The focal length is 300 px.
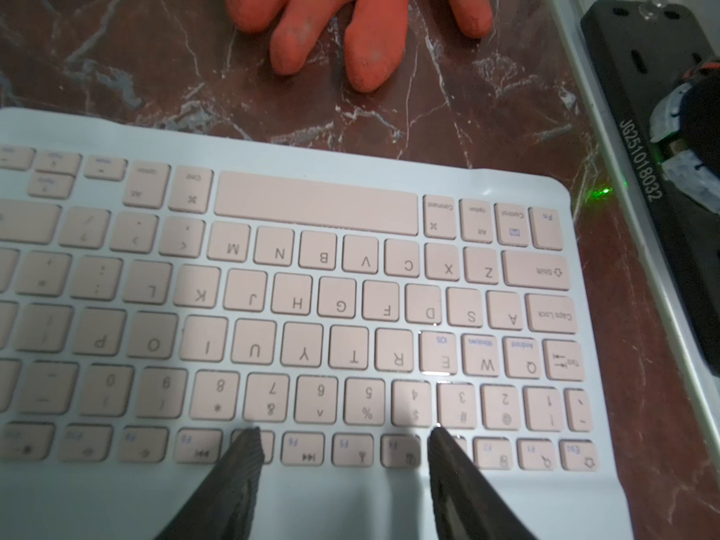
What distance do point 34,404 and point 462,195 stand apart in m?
0.172

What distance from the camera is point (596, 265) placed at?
147mm

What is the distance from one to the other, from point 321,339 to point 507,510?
68mm

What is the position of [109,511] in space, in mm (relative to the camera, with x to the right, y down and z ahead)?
(-75, 68, 86)

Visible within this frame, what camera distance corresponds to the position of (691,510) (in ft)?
0.404

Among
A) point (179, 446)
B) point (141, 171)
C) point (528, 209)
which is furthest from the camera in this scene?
point (528, 209)

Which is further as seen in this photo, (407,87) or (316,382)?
(407,87)

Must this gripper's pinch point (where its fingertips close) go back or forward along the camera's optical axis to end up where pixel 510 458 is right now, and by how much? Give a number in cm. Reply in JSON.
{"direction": "forward", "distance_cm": 1.8}

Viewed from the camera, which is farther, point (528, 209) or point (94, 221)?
point (528, 209)

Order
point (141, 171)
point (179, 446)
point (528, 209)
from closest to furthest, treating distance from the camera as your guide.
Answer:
point (179, 446)
point (141, 171)
point (528, 209)

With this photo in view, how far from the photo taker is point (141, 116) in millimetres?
126

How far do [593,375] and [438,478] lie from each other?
0.282 ft

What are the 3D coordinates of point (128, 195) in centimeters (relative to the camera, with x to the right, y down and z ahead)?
(-8.9, -2.7, 11.1)

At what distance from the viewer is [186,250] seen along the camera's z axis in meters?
0.109

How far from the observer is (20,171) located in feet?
0.344

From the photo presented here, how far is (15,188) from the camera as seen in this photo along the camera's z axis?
103 mm

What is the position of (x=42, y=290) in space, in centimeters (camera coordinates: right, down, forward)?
(-10.8, 0.7, 9.6)

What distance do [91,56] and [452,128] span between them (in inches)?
6.75

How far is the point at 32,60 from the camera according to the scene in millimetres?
123

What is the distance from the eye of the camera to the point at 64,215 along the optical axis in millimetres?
104

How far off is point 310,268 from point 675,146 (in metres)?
0.184

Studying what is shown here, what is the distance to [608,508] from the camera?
0.117 m

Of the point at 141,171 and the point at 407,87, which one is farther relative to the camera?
the point at 407,87

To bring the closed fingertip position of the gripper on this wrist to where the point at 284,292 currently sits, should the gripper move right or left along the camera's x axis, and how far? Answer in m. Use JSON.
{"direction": "left", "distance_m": 0.023}

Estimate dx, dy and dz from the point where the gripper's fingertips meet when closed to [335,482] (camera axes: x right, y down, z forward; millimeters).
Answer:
(-3, 15, 4)

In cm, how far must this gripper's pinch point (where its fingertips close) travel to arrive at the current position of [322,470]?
1.5

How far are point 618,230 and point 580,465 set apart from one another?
0.340 ft
